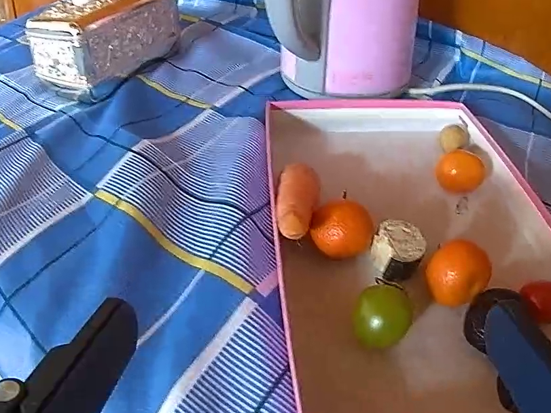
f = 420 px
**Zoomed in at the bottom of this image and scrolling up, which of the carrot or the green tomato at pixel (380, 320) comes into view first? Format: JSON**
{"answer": "the green tomato"}

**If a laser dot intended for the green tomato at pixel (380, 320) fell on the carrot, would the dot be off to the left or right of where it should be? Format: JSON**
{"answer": "left"}

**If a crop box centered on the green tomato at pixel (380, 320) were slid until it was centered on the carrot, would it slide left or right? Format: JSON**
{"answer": "left"}

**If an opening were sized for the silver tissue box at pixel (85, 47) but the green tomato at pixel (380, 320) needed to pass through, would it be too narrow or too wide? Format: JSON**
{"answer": "too wide"}

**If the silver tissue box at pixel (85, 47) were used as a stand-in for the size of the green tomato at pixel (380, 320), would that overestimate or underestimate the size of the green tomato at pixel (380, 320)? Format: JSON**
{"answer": "overestimate"}

